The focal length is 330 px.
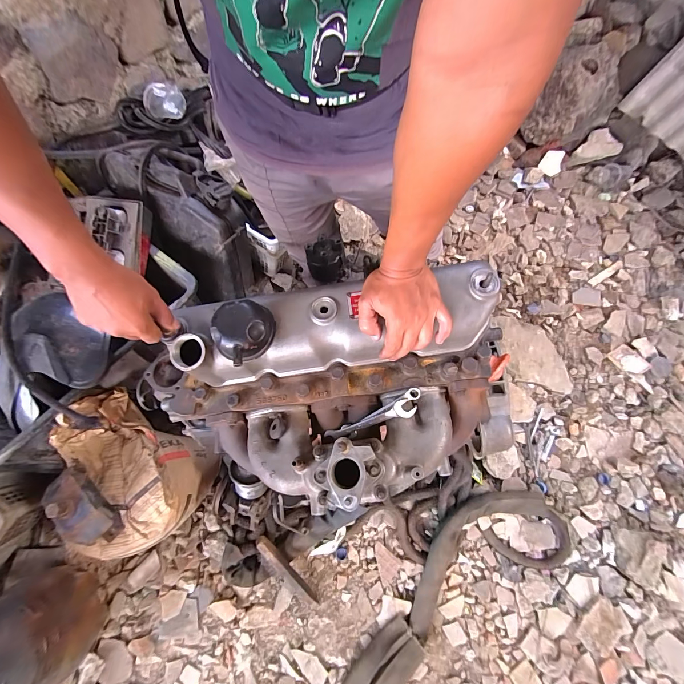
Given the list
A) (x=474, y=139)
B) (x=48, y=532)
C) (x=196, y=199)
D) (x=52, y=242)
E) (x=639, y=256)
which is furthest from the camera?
(x=639, y=256)

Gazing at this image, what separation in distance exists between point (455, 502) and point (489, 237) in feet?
3.15

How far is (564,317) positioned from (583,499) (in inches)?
22.90

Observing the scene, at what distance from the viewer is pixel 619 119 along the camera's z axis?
1306 millimetres

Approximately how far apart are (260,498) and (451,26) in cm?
87.2

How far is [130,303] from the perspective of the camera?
369mm

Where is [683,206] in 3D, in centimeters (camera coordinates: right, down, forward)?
(133.7, -53.1, 127.3)

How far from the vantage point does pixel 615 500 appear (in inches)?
37.17

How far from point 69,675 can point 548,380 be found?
152.4cm

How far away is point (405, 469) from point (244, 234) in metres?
0.74

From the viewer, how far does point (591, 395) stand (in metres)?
1.05

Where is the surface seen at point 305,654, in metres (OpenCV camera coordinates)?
(-0.094, 0.798, 0.831)

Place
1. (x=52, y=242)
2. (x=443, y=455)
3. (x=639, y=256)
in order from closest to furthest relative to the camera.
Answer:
(x=52, y=242), (x=443, y=455), (x=639, y=256)

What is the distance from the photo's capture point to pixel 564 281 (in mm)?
1177

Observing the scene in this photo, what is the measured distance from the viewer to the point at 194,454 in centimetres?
86.6

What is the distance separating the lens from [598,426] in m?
1.02

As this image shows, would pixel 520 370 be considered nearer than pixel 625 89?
Yes

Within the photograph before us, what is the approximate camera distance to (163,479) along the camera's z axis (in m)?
0.76

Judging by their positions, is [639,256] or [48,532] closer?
[48,532]

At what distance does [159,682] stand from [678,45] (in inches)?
98.02

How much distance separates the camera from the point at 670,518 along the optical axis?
3.033 feet

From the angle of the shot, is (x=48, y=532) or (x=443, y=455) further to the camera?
(x=48, y=532)

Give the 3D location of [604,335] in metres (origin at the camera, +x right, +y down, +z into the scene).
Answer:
(0.896, -0.022, 1.108)
